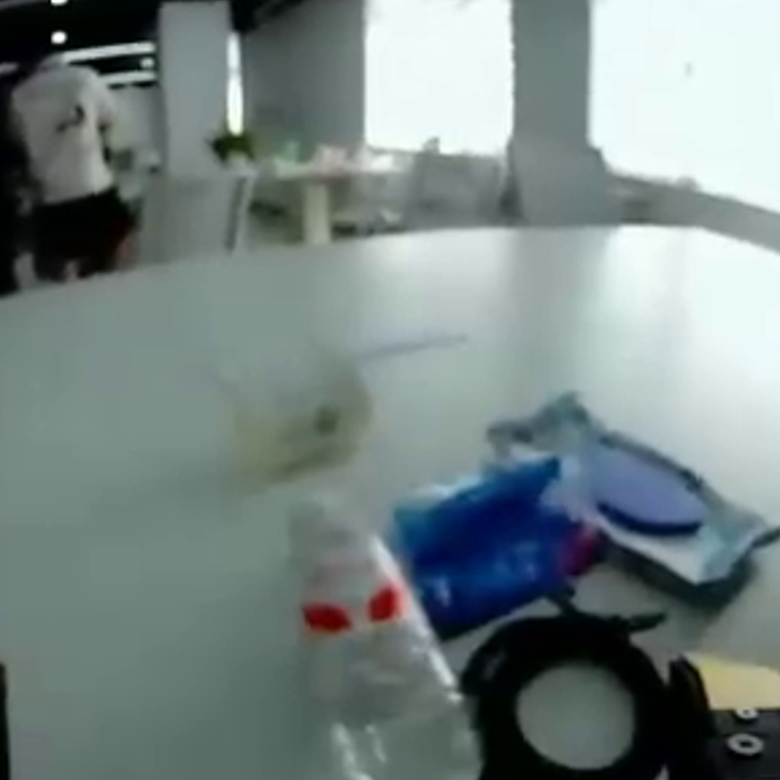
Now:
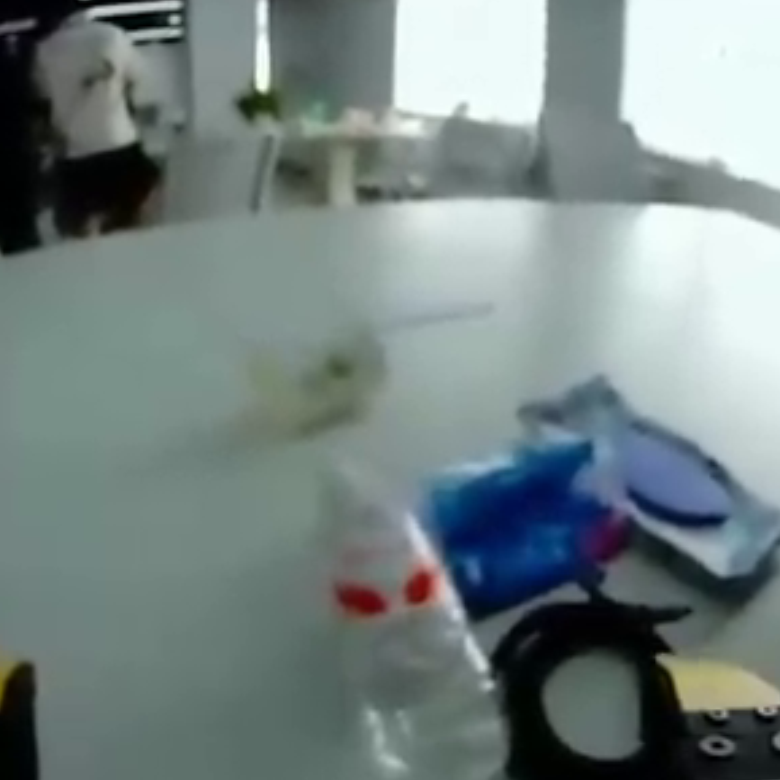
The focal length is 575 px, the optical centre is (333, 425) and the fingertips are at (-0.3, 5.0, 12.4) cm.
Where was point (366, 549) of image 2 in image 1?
[331, 568]
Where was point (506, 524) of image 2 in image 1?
[475, 544]
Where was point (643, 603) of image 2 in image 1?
[616, 613]
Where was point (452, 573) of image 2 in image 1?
[418, 592]
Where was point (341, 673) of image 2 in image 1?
[310, 693]
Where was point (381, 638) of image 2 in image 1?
[349, 657]
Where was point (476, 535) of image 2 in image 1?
[445, 556]
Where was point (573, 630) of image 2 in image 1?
[545, 644]
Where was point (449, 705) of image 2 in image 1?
[418, 720]
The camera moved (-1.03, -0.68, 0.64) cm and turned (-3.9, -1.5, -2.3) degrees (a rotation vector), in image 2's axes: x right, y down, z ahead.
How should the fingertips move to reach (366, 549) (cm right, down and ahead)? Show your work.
Same point in image 1: (331, 568)
Lens distortion: small
Corrected for the turn = (331, 568) rotated by (3.9, 1.5, 2.3) degrees = (341, 527)
Shift in x = 341 - 366 = -25 px
Pixels from centre = 341 - 333 = 8 px
Depth = (focal length × move right - pixels from centre × move ahead) / shift = (575 × (-1.03) - 8 × 0.64) / (-25) = (-592.25 - 5.12) / (-25) = -597.37 / (-25) = 23.9 cm
Right of the camera = (x - centre x) × depth / focal length = (366 - 333) × 23.9 / 575 = 1.4 cm
Down from the camera = (y - centre y) × depth / focal length = (549 - 425) × 23.9 / 575 = 5.2 cm
Offset = (right, down, depth) - fingertips = (1.4, 5.2, 23.9) - (-0.3, 5.0, 12.4) = (1.7, 0.2, 11.5) cm
Would the fingertips close on that exact spot? no
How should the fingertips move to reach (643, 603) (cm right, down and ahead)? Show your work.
Same point in image 1: (616, 613)
Lens distortion: too large to triangulate
Estimated depth ≈ 27.0 cm
Right of the camera ≈ 16.9 cm
Down from the camera ≈ 9.7 cm
Offset = (right, down, depth) - fingertips = (16.9, 9.7, 27.0) - (-0.3, 5.0, 12.4) = (17.2, 4.7, 14.6) cm
Would the fingertips close on that exact spot? no
